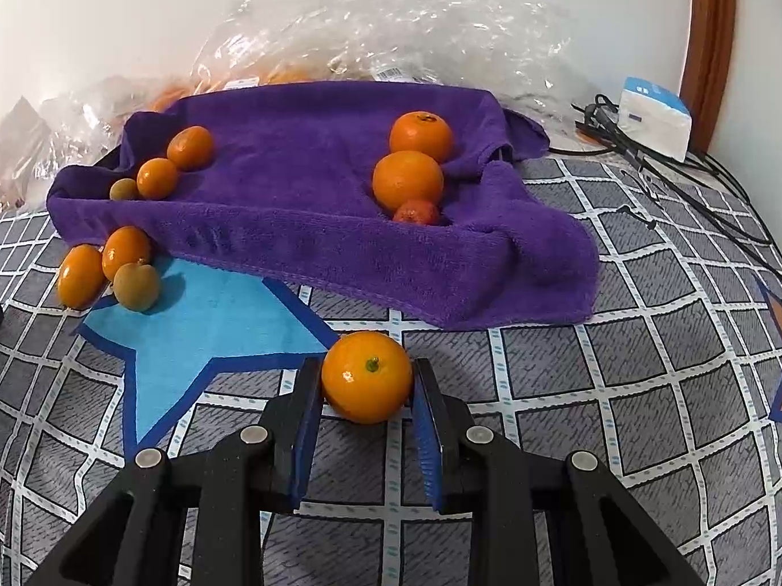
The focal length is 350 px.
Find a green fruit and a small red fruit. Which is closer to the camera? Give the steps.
Green fruit: pixel (123, 188), depth ~ 21.9 cm
Small red fruit: pixel (415, 212), depth ~ 16.4 cm
Compare the depths: 16.4 < 21.9
Closer: small red fruit
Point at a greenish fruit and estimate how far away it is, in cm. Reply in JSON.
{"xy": [136, 286], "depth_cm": 15.3}
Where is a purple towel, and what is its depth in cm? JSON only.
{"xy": [303, 227], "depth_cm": 14.7}
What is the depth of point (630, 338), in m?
0.128
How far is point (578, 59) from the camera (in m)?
0.347
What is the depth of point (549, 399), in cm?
11.8
